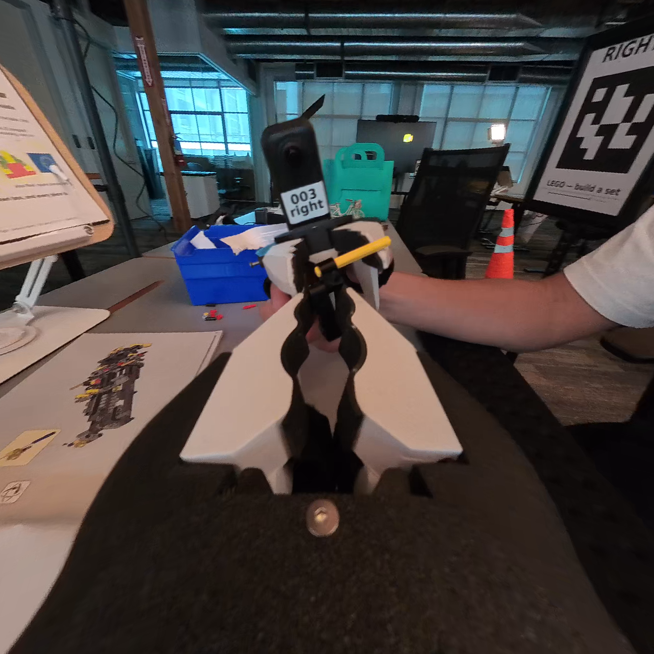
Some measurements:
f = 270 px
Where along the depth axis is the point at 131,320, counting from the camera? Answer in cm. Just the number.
43.6
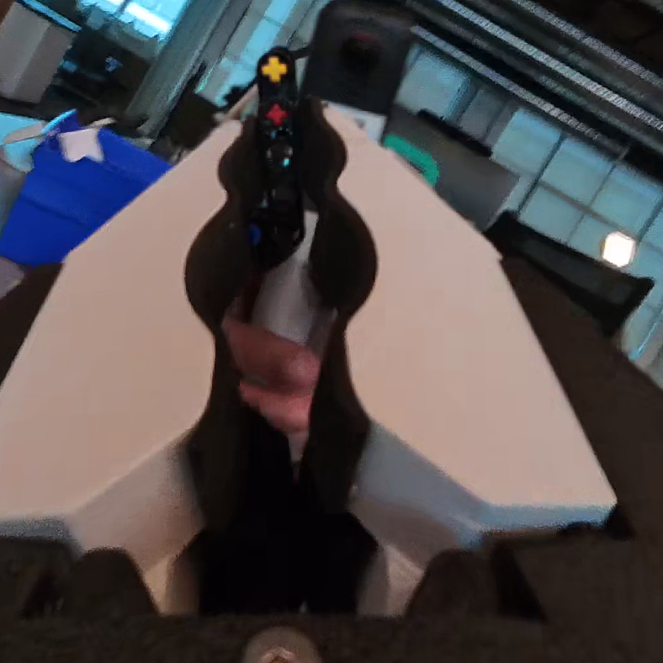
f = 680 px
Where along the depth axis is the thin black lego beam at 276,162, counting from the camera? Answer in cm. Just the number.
12.9
